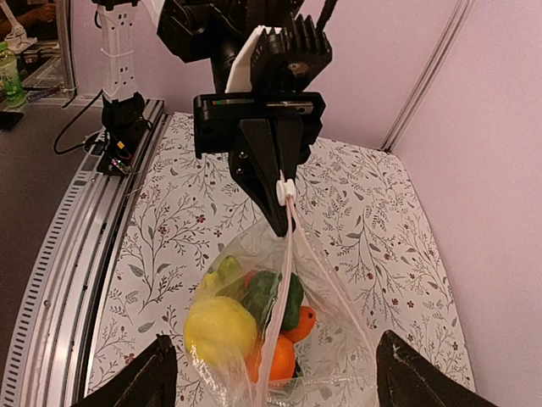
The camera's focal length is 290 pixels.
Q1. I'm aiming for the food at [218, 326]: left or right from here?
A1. Left.

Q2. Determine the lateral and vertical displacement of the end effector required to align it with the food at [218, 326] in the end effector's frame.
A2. Left by 47 mm, down by 108 mm.

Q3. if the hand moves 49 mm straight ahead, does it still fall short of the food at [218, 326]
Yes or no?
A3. Yes.

